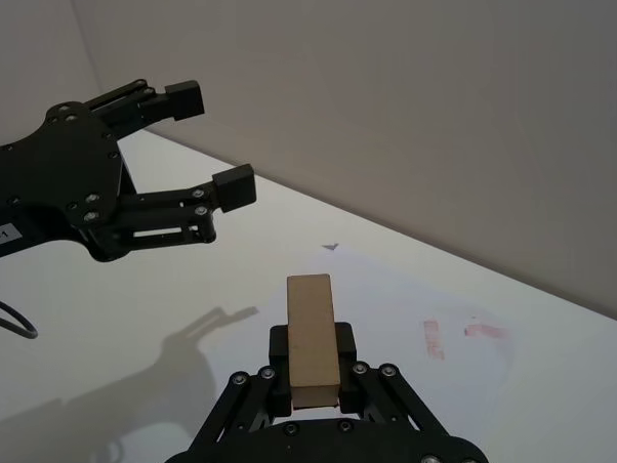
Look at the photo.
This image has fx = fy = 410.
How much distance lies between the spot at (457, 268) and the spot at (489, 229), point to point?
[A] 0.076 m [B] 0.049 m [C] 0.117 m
B
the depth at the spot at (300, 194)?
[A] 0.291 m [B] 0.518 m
B
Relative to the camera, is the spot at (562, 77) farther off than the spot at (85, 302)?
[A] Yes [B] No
B
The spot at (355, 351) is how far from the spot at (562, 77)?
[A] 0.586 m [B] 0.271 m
B
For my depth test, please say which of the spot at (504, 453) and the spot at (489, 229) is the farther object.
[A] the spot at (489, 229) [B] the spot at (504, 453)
A
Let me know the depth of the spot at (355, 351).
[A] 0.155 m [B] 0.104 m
A
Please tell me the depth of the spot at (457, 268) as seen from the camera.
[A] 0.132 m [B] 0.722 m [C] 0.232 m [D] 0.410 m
D
